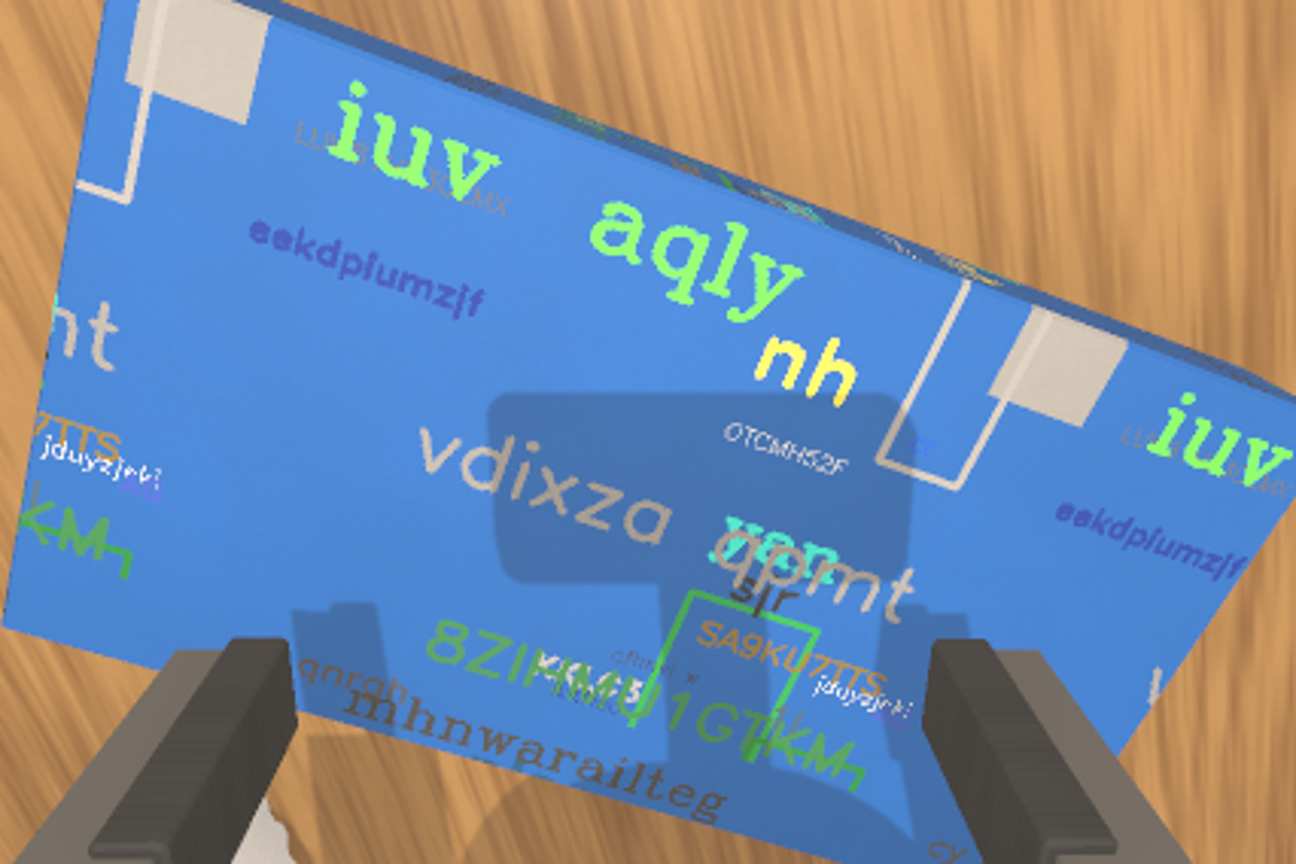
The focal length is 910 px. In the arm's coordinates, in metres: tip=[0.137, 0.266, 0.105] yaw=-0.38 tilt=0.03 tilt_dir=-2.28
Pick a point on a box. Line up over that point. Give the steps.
Box: pixel (594, 439)
Spot straight below the gripper: (616, 548)
Error right in the image ≈ -0.003 m
Error up in the image ≈ 0.019 m
Image right, in the arm's axes = (cos(yaw), sin(yaw)) = (cos(-0.38), sin(-0.38)) = (0.929, -0.371)
Image up, in the arm's axes = (-sin(yaw), cos(yaw)) = (0.371, 0.929)
Move = error right × image right + error up × image up = -0.003 × (0.929, -0.371) + 0.019 × (0.371, 0.929) = (0.004, 0.019) m
Goal = tip + move = (0.137, 0.266) + (0.004, 0.019) = (0.141, 0.285) m
Distance to move = √(0.004² + 0.019²) = 0.019 m
Lined up before moving (within 0.02 m)? 0.019 < 0.02, so yes
